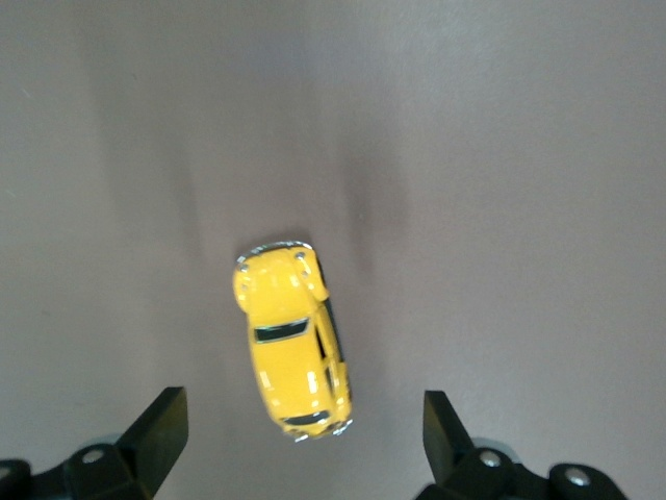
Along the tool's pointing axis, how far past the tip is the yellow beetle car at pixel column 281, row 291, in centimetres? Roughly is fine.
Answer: About 4 centimetres.
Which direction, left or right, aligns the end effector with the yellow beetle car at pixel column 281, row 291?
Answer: Left.
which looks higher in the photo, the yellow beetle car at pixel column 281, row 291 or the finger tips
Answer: The yellow beetle car at pixel column 281, row 291.
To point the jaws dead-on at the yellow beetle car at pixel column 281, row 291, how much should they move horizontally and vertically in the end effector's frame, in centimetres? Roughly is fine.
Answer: 2 centimetres left and 4 centimetres up.
